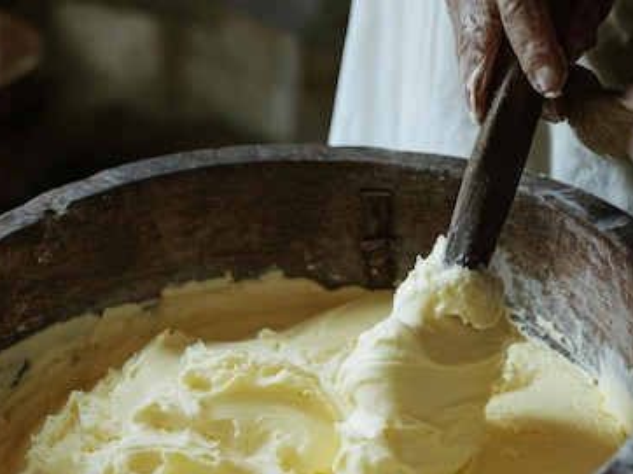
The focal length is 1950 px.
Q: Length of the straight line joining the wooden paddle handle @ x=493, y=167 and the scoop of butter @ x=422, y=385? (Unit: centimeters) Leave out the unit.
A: 13
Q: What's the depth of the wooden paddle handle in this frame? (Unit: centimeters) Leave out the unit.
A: 114
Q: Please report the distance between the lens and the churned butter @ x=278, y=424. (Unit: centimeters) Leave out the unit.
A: 119
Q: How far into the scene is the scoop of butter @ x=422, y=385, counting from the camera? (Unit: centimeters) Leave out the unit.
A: 112
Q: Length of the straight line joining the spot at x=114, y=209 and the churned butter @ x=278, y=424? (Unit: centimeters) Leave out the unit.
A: 18
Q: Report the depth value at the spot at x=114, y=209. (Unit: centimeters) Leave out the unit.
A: 125
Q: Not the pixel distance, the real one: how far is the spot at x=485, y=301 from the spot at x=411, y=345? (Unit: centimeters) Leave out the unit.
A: 5
